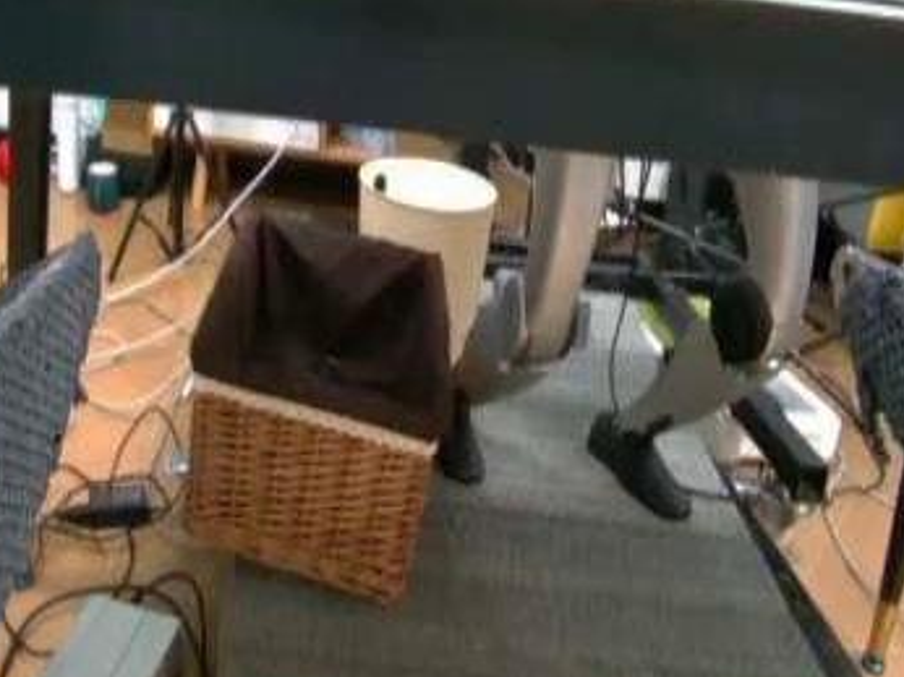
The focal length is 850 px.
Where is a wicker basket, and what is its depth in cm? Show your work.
Pixel: (309, 492)
Edges: (194, 461), (418, 525)
Span in pixels = √((418 − 194)² + (525 − 461)²) = 233 px
Physical span ≈ 28.2 cm
Distance = focal length × physical span ÷ span in pixels = 850 × 28.2 ÷ 233 = 102.9 cm
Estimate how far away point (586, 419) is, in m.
1.498
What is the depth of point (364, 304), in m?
1.380
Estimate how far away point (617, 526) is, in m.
1.252
